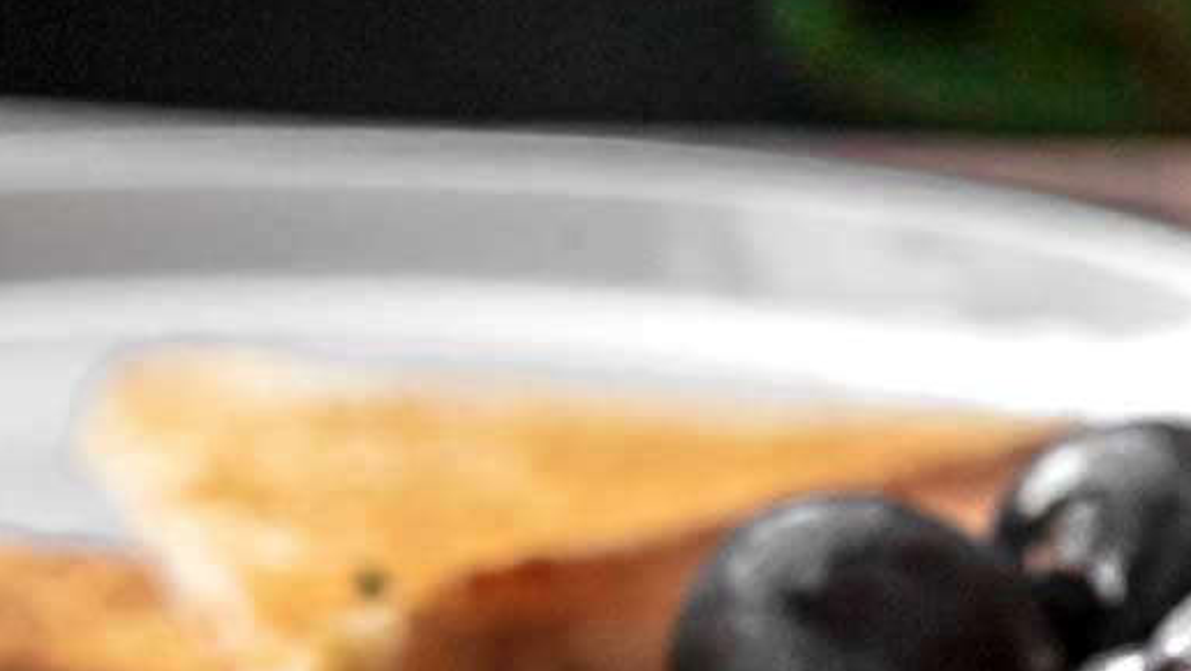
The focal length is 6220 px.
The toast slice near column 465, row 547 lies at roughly 76.1 centimetres from the camera.
